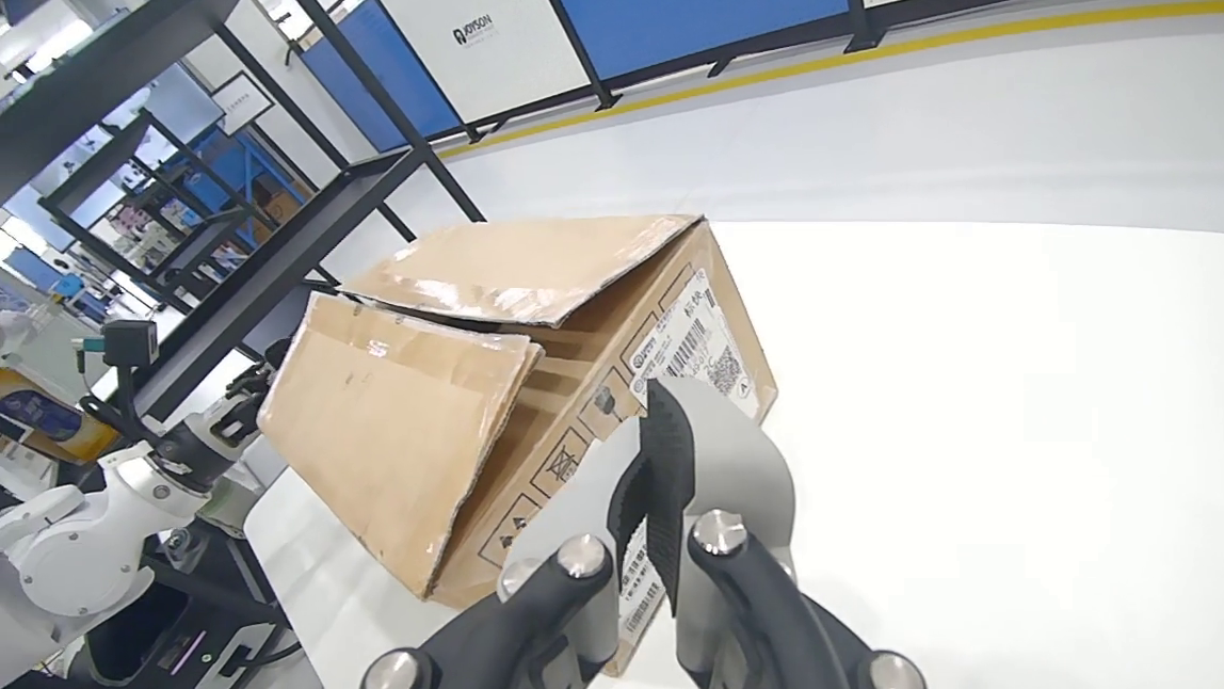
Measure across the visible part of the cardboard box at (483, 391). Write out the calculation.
Actual span ≈ 26.0 cm
Edges: (320, 497), (715, 242)
Apparent span = sqrt((715 - 320)^2 + (497 - 242)^2) = 470 px
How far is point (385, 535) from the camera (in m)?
0.235
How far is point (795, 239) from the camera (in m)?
0.494
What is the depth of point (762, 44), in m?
2.291
